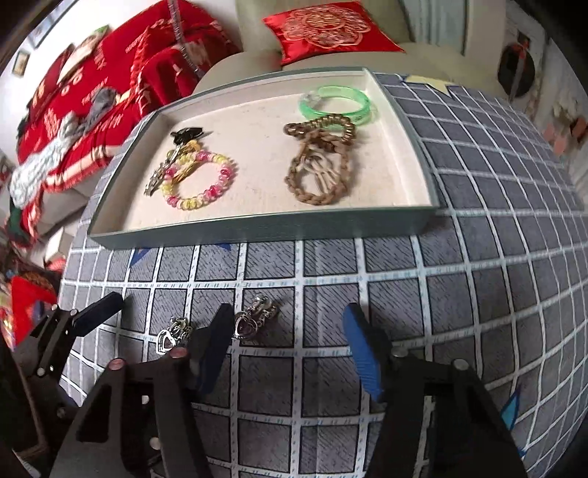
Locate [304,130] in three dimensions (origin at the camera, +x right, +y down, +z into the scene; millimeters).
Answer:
(14, -102, 172)

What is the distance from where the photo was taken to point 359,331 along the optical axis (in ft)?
0.289

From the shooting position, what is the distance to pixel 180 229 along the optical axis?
0.137 metres

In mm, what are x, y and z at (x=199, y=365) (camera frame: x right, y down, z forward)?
(-32, 42, 70)

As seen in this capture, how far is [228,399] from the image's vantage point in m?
0.114

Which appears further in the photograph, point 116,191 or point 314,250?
point 116,191

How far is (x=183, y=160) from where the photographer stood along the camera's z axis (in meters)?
0.196

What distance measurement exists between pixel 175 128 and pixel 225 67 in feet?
1.445

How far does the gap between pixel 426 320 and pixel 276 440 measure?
11.4 centimetres

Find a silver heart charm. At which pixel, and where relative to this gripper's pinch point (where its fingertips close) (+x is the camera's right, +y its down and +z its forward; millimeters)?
[168, 338], offset (-85, 24, 5)

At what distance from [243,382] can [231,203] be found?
0.128 meters

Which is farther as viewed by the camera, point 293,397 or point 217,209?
point 217,209

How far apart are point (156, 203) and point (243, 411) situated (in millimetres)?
195

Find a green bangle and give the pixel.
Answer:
[336,101]

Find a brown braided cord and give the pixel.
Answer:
[319,165]

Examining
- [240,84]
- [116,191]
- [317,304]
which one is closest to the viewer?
[317,304]

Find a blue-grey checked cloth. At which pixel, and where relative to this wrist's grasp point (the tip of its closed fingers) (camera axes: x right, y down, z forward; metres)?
[477, 257], offset (0.133, -0.032, -0.011)

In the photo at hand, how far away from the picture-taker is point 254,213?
162 millimetres

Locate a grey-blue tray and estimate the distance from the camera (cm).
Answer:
(257,227), 13.3 cm

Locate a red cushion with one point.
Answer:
(326, 27)

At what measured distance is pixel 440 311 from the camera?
11.2 cm

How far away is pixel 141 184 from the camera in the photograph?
0.704 feet

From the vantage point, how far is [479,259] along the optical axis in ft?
0.384
